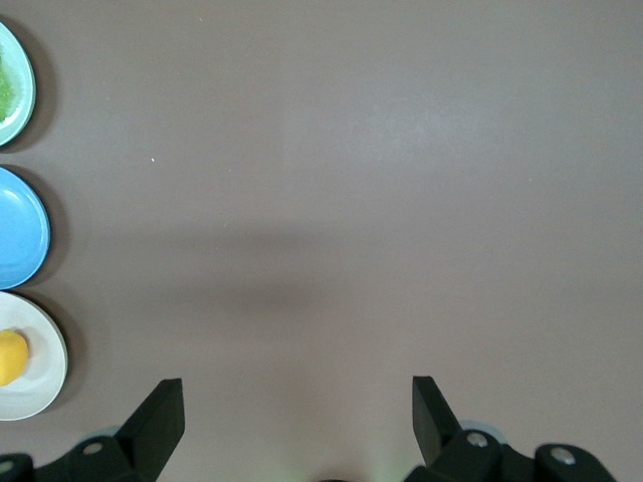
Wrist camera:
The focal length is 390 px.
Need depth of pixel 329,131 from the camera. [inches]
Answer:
22.4 in.
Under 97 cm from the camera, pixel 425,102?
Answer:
Yes.
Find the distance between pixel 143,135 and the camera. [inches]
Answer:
22.9 in.
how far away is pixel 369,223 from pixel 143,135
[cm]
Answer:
36.6 cm.
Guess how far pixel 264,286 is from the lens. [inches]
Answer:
24.3 in.
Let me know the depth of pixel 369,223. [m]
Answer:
0.591 m.
